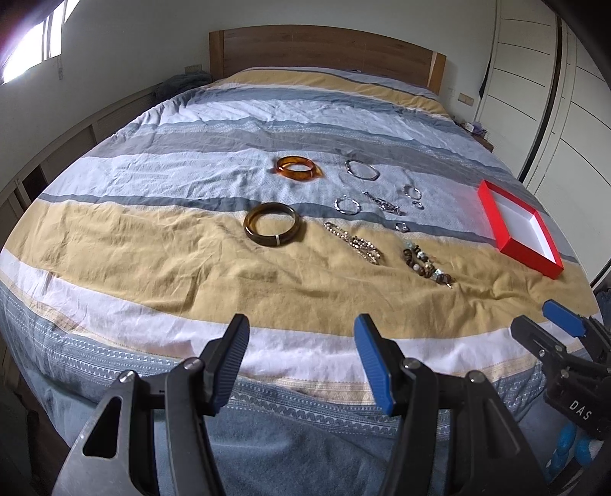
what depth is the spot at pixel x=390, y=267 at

26.9 centimeters

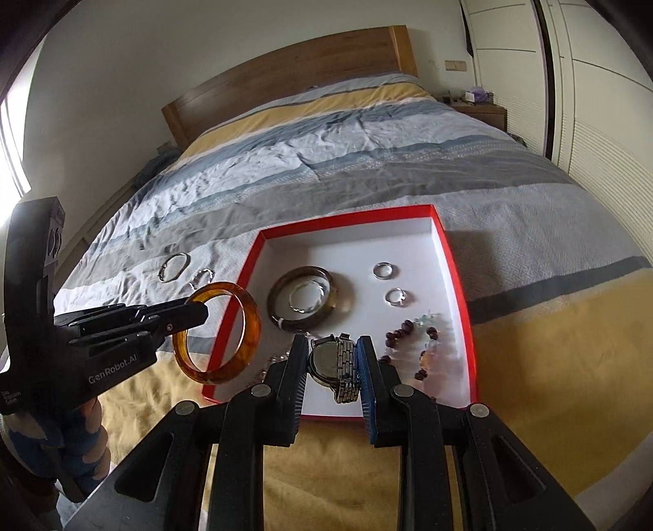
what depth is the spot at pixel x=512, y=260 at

20.8 centimeters

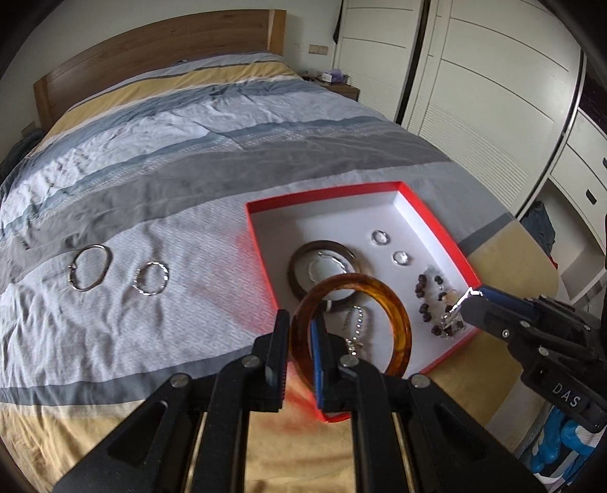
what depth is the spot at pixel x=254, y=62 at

94.7 centimeters

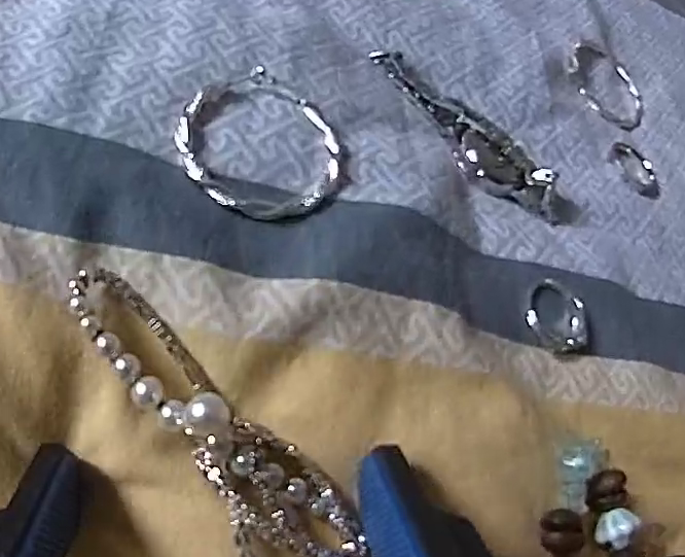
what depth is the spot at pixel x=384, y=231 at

14.5 centimeters

